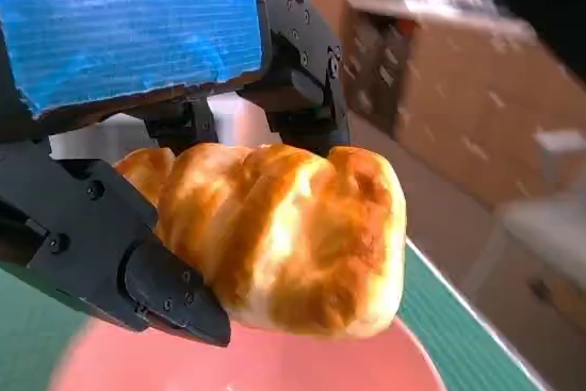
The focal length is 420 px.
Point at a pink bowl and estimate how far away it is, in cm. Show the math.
Location: (113, 363)
Endpoints: (63, 361), (430, 361)
Apparent span = 430 − 63 = 367 px
True span ≈ 19.1 cm
Depth = focal length × true span / apparent span = 420 × 19.1 / 367 = 21.9 cm
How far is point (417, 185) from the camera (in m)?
2.211
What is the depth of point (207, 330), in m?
0.116
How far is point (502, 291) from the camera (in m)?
1.519
